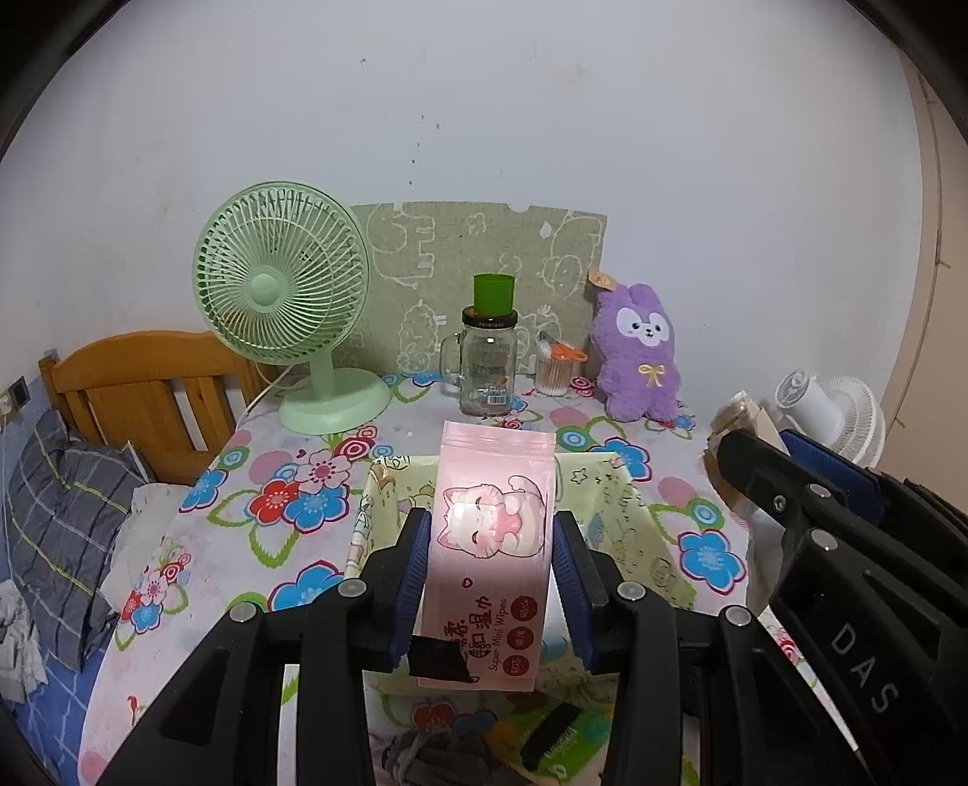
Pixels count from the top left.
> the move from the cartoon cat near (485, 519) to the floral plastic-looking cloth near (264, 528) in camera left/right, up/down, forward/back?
left by 22.9 cm, down by 7.7 cm, forward by 20.6 cm
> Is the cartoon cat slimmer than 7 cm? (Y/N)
Y
